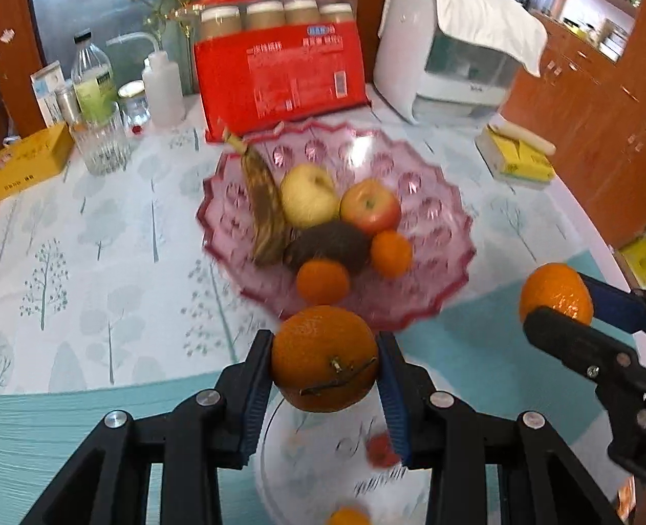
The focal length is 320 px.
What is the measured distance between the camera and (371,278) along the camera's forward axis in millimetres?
326

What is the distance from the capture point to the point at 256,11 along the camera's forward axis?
1.104 feet

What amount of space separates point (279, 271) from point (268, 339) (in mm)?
190

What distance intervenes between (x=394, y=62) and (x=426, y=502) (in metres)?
0.63

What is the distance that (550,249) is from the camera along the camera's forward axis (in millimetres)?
407

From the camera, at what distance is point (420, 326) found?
1.028 ft

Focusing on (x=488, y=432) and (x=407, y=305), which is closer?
(x=488, y=432)

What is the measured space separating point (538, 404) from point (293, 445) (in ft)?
0.91

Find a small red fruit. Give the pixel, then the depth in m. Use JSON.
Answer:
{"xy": [382, 449], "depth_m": 0.220}

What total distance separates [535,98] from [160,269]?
2.28 metres

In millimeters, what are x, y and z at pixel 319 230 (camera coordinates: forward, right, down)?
(295, -3, -30)

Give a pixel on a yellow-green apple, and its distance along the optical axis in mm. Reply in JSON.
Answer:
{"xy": [309, 195], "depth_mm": 310}

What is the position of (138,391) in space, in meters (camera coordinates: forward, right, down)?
(0.239, -0.171, 0.120)

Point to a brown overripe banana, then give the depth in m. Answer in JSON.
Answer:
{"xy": [263, 208], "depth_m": 0.308}

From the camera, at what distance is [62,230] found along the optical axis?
31.7 cm

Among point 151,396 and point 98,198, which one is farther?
point 98,198

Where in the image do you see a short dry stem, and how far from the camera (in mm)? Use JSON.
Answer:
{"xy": [336, 366], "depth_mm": 96}

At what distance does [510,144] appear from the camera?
45.3 cm

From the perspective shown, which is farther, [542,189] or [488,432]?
[542,189]

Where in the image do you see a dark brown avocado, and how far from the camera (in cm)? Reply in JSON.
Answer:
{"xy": [327, 245], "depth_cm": 28.7}

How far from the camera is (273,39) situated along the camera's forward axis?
1.173 feet

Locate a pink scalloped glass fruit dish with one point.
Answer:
(429, 221)

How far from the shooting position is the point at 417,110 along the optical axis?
507mm
